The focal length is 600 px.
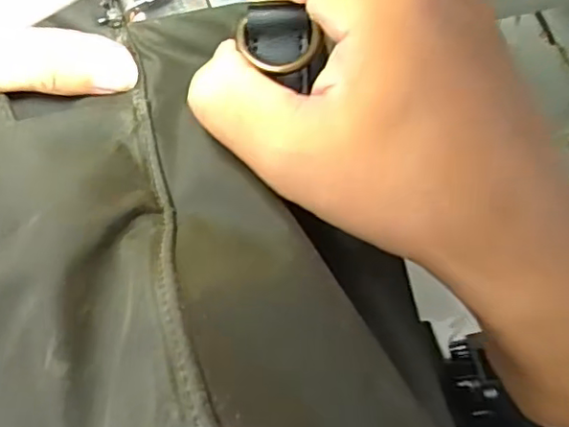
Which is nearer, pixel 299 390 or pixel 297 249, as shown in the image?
pixel 299 390

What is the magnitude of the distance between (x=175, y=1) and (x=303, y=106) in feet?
0.256

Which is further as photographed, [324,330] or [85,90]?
[85,90]

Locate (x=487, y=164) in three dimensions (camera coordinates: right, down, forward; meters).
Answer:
(0.051, -0.013, 0.169)

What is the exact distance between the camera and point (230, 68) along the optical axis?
0.185 m

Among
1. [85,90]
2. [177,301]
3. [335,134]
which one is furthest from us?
[85,90]

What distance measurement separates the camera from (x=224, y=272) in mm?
160

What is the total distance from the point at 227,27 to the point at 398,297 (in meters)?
0.108

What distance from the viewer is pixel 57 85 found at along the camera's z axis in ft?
0.647

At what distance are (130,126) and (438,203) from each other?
102 mm

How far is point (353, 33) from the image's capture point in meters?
0.167

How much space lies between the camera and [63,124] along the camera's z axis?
0.627 ft

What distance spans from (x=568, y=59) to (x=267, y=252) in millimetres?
254

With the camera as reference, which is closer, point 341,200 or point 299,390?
point 299,390

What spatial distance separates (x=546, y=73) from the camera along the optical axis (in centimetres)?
36.5

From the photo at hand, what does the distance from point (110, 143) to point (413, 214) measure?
99 millimetres

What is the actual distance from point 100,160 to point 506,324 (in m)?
0.133

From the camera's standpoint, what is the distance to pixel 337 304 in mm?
170

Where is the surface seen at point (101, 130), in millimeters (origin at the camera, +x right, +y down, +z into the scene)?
(-63, -28, 195)

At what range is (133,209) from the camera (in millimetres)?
182

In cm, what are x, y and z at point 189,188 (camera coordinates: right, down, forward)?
(-3.2, -0.8, 19.5)

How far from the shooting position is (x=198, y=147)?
197 mm

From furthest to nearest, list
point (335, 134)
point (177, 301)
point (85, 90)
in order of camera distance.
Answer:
point (85, 90), point (335, 134), point (177, 301)
